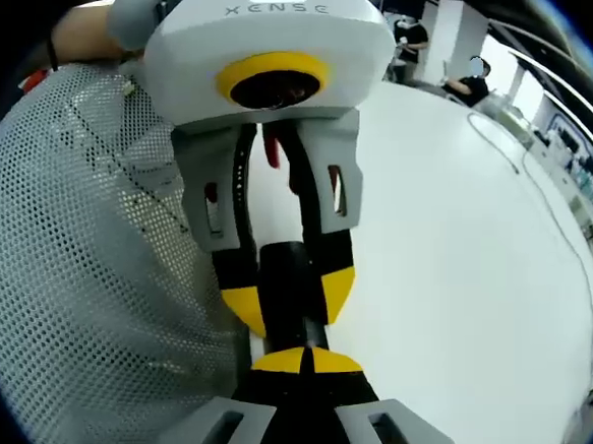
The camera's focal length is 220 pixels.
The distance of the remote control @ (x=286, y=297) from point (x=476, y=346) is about 17.9 cm.
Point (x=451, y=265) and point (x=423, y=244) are 3.7 cm apart.
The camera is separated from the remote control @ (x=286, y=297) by 14.4 cm.
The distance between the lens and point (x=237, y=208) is 10.8 cm.
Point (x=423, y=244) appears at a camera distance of 18.4 cm.
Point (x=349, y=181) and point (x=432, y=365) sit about 15.2 cm from each other.
